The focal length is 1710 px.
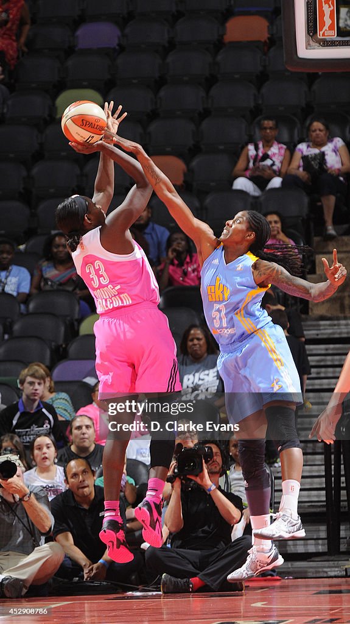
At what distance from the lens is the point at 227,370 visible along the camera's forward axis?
9392 mm

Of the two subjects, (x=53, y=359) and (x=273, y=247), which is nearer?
(x=273, y=247)

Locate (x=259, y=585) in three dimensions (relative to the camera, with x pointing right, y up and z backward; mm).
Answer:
(579, -1881, -11765)

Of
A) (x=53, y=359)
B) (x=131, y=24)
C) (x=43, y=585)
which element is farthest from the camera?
(x=131, y=24)

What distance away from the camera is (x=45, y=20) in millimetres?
24169

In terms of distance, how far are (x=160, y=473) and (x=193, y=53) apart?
43.2 ft

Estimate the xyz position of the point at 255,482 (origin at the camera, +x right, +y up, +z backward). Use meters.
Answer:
(0.43, -0.91, -9.12)

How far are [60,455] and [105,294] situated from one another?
3.55m

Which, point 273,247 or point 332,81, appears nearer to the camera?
point 273,247

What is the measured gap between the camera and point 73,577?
12141 mm

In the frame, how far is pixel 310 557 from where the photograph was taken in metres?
12.0

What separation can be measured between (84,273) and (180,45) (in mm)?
13167

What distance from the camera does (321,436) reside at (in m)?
9.31

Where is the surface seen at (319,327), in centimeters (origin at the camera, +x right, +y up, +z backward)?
(125, -13, -1482)

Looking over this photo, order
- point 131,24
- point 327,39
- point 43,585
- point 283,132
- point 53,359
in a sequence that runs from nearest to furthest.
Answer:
point 327,39
point 43,585
point 53,359
point 283,132
point 131,24

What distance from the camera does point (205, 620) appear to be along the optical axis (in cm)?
828

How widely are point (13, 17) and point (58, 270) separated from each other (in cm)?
712

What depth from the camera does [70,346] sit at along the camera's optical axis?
14.9m

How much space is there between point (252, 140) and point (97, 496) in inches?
315

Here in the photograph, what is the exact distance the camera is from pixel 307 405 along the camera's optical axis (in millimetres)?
12234

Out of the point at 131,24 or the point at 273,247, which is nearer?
the point at 273,247

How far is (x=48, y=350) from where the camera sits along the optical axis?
597 inches

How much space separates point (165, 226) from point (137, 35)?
232 inches
